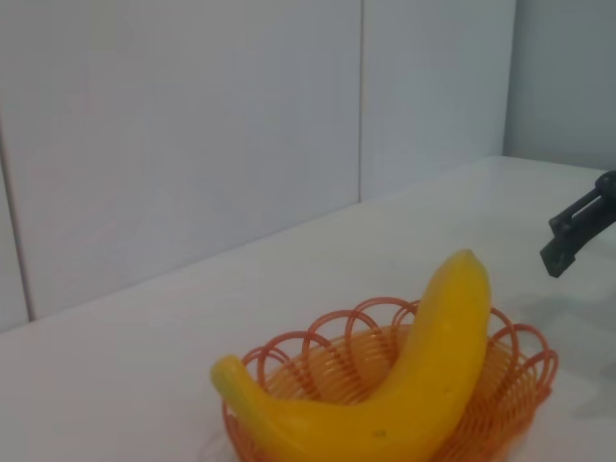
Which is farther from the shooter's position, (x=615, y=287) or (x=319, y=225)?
(x=319, y=225)

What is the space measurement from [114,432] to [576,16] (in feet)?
2.621

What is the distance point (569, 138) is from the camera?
34.99 inches

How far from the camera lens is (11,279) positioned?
423 mm

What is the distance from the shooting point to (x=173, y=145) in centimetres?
49.4

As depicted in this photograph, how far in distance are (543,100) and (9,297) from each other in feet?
2.499

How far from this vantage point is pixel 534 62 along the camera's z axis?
895mm

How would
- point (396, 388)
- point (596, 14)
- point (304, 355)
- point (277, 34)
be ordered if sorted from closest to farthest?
point (396, 388), point (304, 355), point (277, 34), point (596, 14)

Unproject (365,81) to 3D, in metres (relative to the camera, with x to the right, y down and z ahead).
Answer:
(0.062, -0.162, 0.663)

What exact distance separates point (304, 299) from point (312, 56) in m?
0.250

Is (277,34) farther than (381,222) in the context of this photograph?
No

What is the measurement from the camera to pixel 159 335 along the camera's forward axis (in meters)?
0.423

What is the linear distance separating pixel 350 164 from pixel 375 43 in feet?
0.430

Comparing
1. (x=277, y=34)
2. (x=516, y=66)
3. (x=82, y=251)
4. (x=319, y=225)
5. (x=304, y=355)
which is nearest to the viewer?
(x=304, y=355)

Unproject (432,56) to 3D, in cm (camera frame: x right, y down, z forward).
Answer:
(15.1, -21.2, 74.9)

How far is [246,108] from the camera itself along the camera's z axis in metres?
0.543

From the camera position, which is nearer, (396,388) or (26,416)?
(396,388)

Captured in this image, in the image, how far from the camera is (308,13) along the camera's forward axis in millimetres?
571

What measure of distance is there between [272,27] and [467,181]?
14.76 inches

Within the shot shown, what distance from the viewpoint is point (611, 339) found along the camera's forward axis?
0.412 meters

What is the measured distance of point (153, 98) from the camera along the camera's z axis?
46.9 centimetres

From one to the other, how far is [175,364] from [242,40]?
0.918 feet

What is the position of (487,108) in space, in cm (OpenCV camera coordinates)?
(26.0, -17.8, 89.7)
